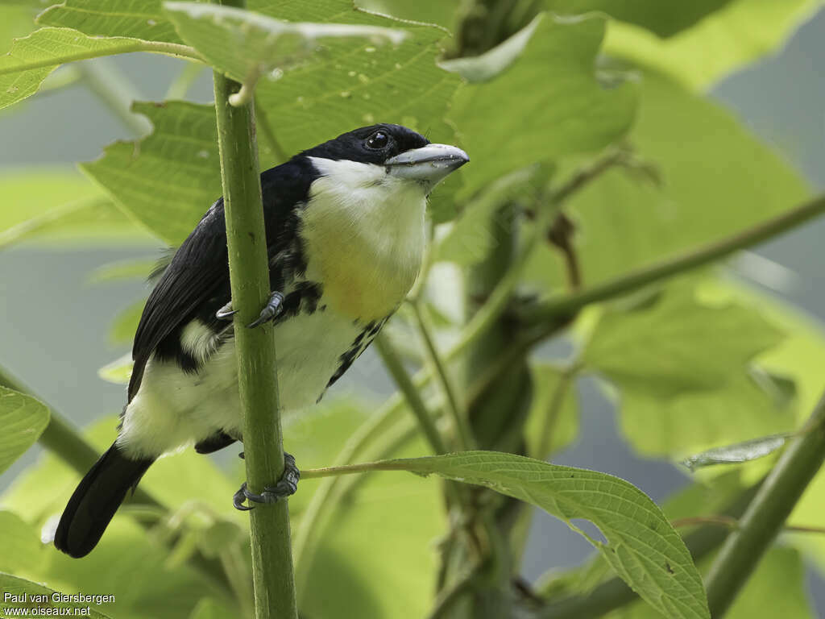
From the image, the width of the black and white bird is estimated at 59 mm.
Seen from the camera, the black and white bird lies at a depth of 429 mm.
